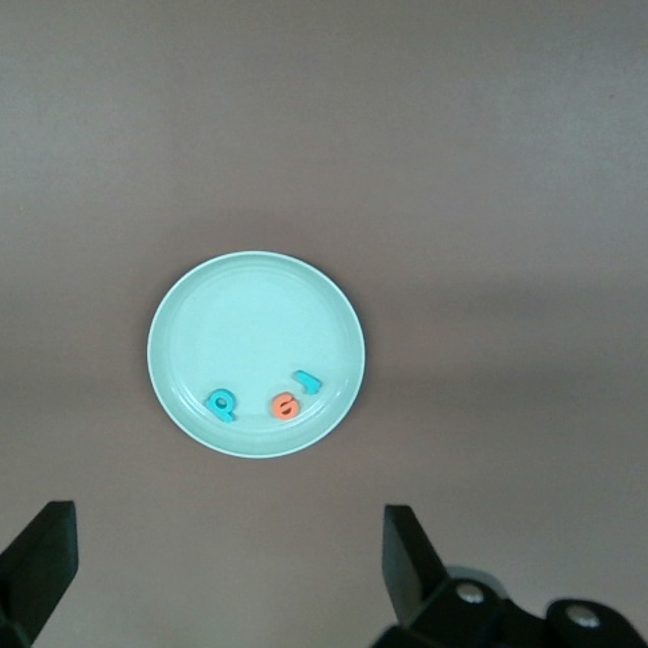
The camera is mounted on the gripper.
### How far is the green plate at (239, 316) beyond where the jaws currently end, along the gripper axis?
The green plate at (239, 316): 0.328 meters.

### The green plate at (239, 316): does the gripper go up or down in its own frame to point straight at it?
Go up.

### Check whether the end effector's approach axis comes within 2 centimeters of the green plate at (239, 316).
No

